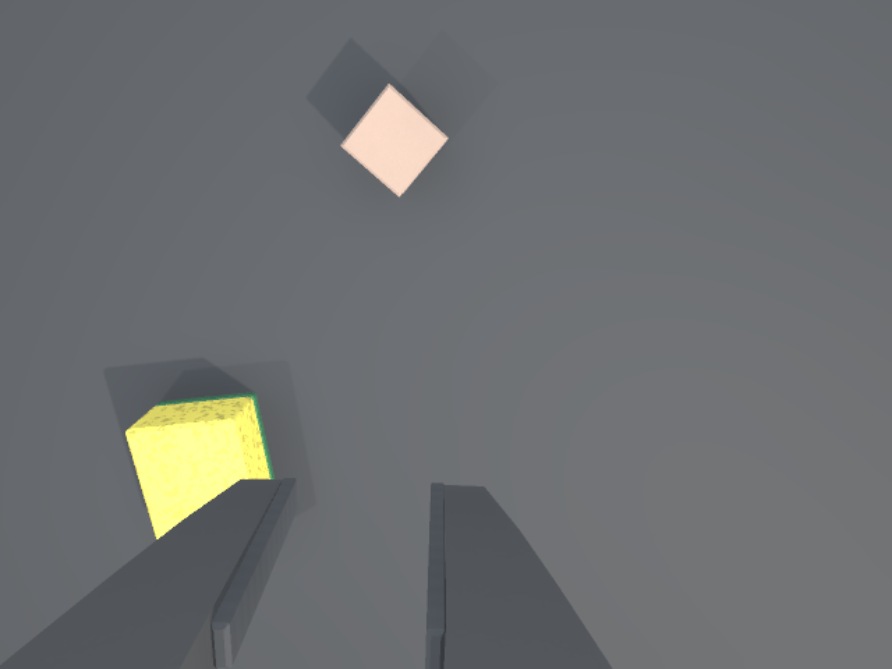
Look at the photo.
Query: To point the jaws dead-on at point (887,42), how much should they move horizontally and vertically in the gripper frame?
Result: Move 23.1 centimeters right and 10.8 centimeters up to align with point (887,42).
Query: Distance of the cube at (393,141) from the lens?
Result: Estimated at 27.1 centimeters.
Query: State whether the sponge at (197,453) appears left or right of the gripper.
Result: Looks like left.
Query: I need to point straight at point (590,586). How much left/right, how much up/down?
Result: Translate 10.8 centimeters right and 21.1 centimeters down.
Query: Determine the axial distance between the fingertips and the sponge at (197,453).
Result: The sponge at (197,453) is 20.2 centimeters ahead.
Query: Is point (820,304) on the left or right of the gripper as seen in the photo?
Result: Looks like right.
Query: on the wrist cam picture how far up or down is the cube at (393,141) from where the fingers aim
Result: 6.1 centimeters up in the tool frame.
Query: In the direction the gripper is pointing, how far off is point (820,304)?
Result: Something like 23.7 centimeters.
